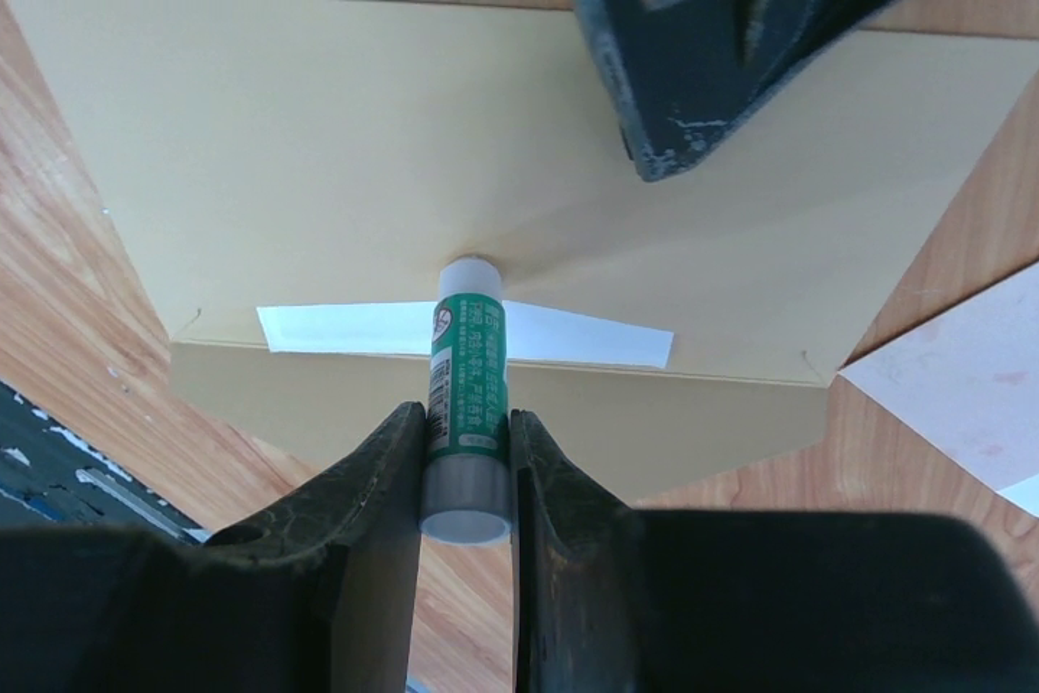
The breadth of the glue stick at pixel x=465, y=480 is about 18mm.
In this image, the depth of the glue stick at pixel x=465, y=480 is roughly 127mm.
